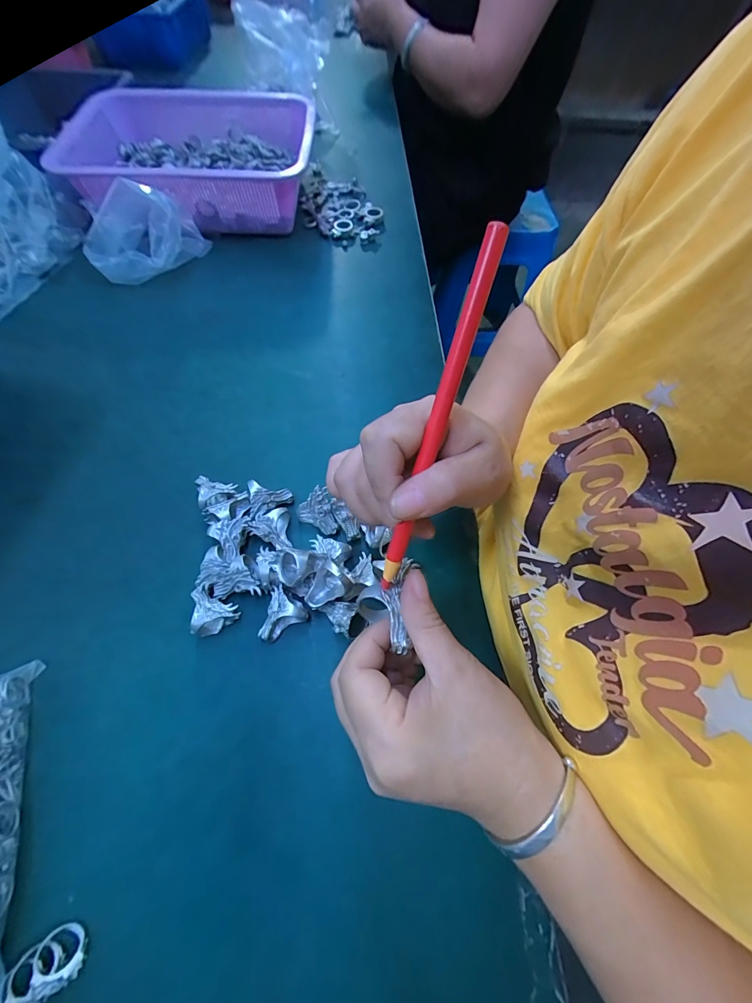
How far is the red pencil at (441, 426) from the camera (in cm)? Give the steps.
Edges: (500, 221), (385, 589)
Physical size parallel to the image plane ≈ 17.9 cm
Apparent size = √((500 − 385)² + (589 − 221)²) = 386 px
Focal length ≈ 370 px
Distance = focal length × physical size / apparent size = 370 × 17.9 / 386 = 17.2 cm
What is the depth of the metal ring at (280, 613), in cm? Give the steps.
Edges: (296, 599), (262, 639)
Physical size parallel to the image plane ≈ 3.9 cm
Apparent size = √((296 − 262)² + (639 − 599)²) = 52 px
Distance = focal length × physical size / apparent size = 370 × 3.9 / 52 = 27.8 cm
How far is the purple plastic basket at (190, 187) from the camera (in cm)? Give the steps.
Edges: (41, 156), (307, 165)
Physical size parallel to the image plane ≈ 34.4 cm
Apparent size = √((307 − 41)² + (165 − 156)²) = 266 px
Distance = focal length × physical size / apparent size = 370 × 34.4 / 266 = 47.8 cm
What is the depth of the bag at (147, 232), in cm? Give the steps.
Edges: (115, 179), (194, 259)
Physical size parallel to the image plane ≈ 13.2 cm
Apparent size = √((194 − 115)² + (259 − 179)²) = 112 px
Distance = focal length × physical size / apparent size = 370 × 13.2 / 112 = 43.6 cm
